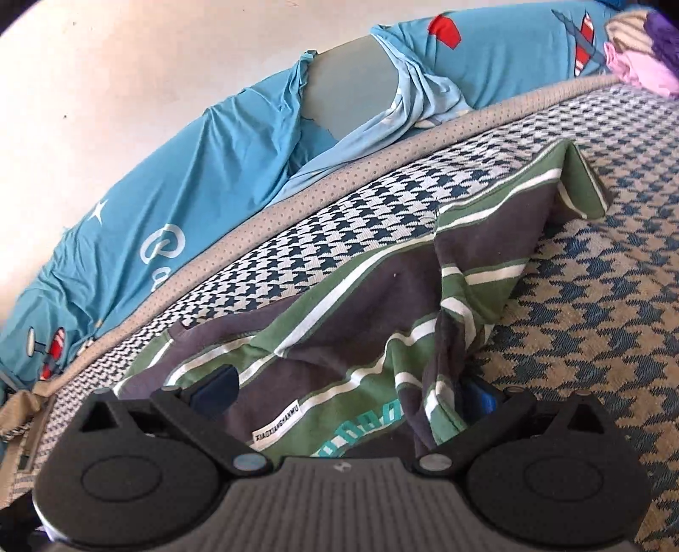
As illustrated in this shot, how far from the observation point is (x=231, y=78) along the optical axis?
345mm

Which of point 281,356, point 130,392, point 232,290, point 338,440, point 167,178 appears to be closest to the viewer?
point 338,440

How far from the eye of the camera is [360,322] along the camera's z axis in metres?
0.166

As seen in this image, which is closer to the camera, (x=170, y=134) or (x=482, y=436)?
(x=482, y=436)

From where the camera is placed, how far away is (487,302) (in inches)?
5.49

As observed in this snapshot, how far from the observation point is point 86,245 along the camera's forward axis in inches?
13.27

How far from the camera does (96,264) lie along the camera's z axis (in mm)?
347

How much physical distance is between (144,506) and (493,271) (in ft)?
0.528

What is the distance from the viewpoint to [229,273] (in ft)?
1.048

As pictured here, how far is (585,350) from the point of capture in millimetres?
115

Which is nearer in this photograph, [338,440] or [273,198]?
[338,440]

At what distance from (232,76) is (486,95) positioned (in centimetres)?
34.5

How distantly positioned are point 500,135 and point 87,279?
0.566 m

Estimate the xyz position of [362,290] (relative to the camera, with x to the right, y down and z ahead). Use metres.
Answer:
(0.010, -0.003, 0.162)

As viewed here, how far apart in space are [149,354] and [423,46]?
1.517 ft

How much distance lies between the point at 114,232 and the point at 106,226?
1.8 cm

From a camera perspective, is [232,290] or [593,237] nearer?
[593,237]

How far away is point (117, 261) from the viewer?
0.351 m

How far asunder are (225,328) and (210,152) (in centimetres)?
23.2

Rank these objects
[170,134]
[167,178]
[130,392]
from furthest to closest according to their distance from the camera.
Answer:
[170,134]
[167,178]
[130,392]

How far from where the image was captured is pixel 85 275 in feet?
1.149

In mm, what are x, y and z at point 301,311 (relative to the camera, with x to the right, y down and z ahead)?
(-22, 8, 171)

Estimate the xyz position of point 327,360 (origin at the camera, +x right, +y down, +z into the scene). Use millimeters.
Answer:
(-8, 36, 172)
